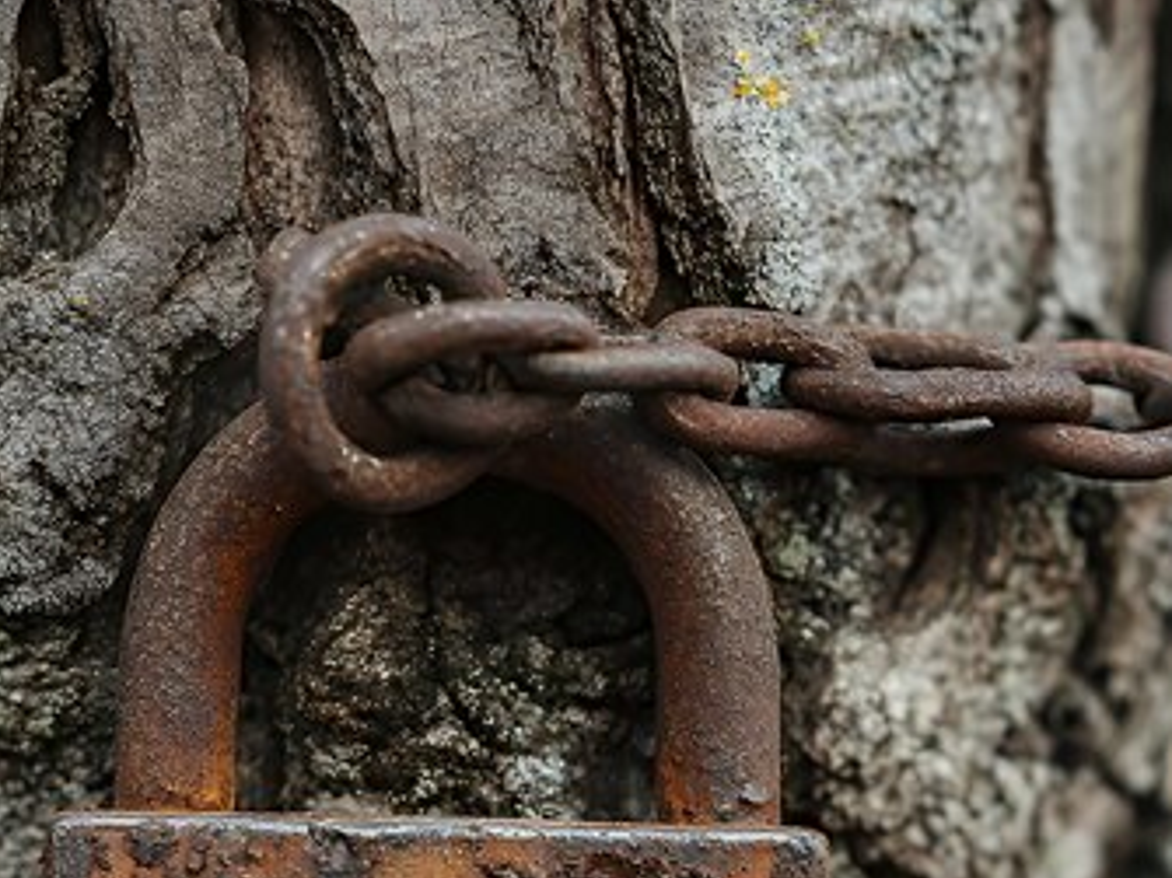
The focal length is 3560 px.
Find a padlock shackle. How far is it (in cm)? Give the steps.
Position in the image: (565, 466)
Edge pixels: (131, 613), (767, 613)
Span in the image = 767 − 131 = 636 px
True span ≈ 4.3 cm
Depth = focal length × true span / span in the image = 3560 × 4.3 / 636 = 24.1 cm
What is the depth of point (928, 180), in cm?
25.7
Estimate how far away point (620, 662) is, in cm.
25.0
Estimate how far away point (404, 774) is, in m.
0.251
